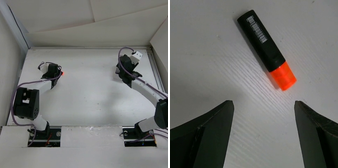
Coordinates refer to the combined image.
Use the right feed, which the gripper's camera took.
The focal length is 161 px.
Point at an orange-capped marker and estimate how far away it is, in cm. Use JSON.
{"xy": [266, 51], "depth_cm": 19.1}
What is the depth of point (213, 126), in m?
0.097
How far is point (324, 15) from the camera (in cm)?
24.7
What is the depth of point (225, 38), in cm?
18.2
